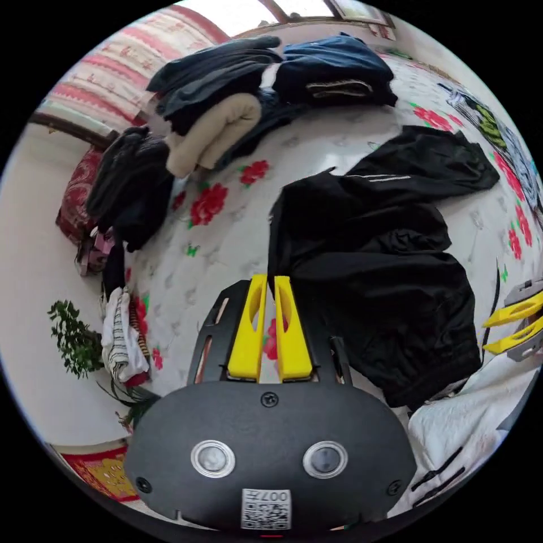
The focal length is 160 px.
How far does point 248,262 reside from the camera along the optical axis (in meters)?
0.320

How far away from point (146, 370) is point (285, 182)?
2.401 ft

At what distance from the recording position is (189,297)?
37.5cm

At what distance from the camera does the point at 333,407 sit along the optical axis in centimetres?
4.1

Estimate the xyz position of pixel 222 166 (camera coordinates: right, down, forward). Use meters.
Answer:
(-0.148, -0.320, 0.390)

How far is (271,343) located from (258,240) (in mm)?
203

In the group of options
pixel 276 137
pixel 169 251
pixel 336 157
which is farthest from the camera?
pixel 169 251

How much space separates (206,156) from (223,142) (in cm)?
6.1

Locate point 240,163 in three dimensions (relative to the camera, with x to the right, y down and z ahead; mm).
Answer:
(-92, -312, 376)

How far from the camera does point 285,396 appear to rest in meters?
0.046

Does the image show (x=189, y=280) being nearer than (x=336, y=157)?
No

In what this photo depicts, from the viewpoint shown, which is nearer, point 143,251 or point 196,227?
point 196,227

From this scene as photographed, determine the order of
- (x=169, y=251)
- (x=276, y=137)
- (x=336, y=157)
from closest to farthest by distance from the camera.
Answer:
(x=336, y=157) → (x=276, y=137) → (x=169, y=251)

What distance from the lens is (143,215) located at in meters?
0.370

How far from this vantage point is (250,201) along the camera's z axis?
340 millimetres

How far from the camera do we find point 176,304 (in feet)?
1.298

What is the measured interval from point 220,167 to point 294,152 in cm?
22.0

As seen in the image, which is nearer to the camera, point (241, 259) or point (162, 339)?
point (241, 259)

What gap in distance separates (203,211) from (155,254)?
27.0 cm

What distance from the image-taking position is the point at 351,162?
0.260m

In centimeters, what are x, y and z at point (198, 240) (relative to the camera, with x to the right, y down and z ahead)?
(-19.9, -9.3, 39.2)

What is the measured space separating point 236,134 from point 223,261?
339 mm

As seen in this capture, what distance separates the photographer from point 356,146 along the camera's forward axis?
0.843 feet
